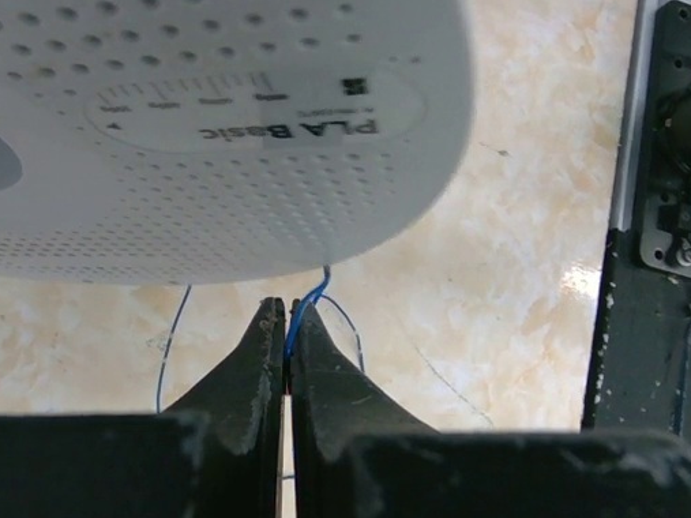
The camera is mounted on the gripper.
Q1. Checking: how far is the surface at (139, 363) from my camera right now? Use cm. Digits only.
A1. 30.9

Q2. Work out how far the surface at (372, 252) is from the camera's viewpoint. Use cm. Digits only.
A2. 35.7

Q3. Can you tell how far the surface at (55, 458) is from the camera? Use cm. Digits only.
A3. 3.2

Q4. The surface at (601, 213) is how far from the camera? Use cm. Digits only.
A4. 41.4

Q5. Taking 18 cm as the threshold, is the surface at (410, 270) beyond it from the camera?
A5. Yep.

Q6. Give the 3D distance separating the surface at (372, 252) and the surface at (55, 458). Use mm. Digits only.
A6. 327

